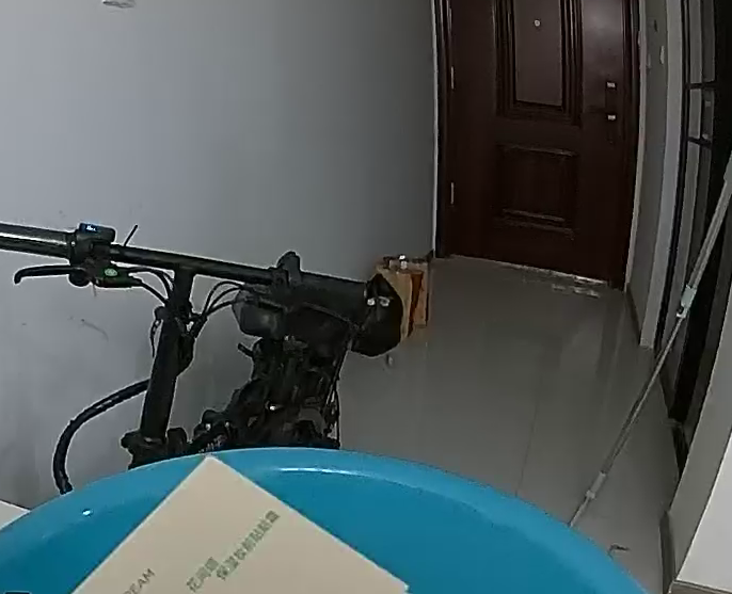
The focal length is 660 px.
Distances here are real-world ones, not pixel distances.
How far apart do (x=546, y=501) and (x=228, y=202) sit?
1218mm

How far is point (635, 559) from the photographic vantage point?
5.092ft

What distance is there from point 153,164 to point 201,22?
1.316 ft

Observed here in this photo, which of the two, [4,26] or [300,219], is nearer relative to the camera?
[4,26]

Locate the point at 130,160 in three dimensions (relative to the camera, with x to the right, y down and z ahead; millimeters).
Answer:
(-458, -291, 1257)

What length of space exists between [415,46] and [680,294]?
179.0 centimetres

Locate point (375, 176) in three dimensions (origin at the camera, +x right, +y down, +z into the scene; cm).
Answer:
(5.4, -52.7, 285.3)

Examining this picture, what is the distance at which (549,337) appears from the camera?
3.045 meters

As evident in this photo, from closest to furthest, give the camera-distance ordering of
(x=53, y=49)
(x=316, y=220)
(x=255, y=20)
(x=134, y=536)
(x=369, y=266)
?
(x=134, y=536) → (x=53, y=49) → (x=255, y=20) → (x=316, y=220) → (x=369, y=266)

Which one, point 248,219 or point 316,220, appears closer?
point 248,219

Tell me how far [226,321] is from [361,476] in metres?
1.404

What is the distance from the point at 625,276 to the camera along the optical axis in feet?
12.571

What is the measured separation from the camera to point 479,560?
326mm

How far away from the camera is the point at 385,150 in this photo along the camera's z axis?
2.990 m

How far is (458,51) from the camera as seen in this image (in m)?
3.768

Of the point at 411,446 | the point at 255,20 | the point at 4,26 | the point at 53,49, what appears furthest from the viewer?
the point at 411,446

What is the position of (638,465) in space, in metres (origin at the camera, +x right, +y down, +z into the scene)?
(0.924, 0.495, 1.993)

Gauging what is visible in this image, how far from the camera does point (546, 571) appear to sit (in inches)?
11.85

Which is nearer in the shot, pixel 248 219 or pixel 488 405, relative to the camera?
pixel 248 219

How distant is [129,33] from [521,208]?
10.066ft

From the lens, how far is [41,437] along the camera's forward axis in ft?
3.499

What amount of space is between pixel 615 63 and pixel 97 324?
3363 millimetres

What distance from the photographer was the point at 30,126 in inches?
38.45
